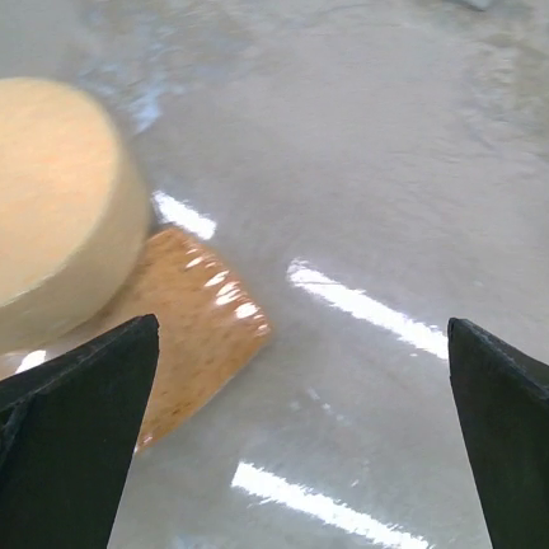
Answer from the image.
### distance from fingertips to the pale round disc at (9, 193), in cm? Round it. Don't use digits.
eleven centimetres

